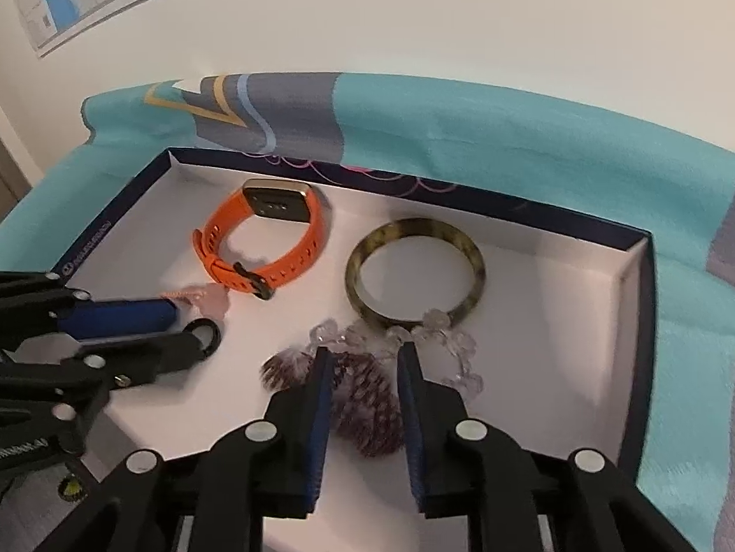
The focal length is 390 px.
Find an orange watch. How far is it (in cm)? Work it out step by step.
Pixel: (266, 199)
Edge pixels: (215, 281), (314, 191)
Apparent size = √((314 − 215)² + (281 − 191)²) = 134 px
True size ≈ 6.6 cm
Depth = focal length × true size / apparent size = 390 × 6.6 / 134 = 19.2 cm
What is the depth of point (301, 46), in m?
0.24
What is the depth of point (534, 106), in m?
0.19
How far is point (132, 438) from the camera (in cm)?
14.5
